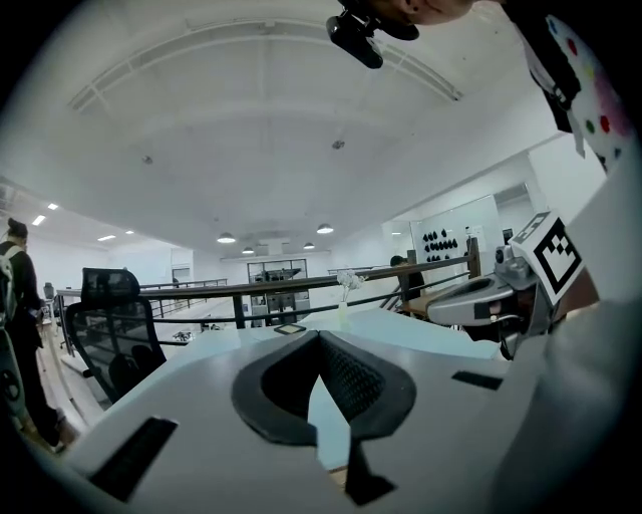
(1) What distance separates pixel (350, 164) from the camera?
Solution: about 301 cm
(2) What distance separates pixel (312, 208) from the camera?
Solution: about 453 cm
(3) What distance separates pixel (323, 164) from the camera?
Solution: about 297 cm
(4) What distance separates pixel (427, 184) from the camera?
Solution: about 239 cm
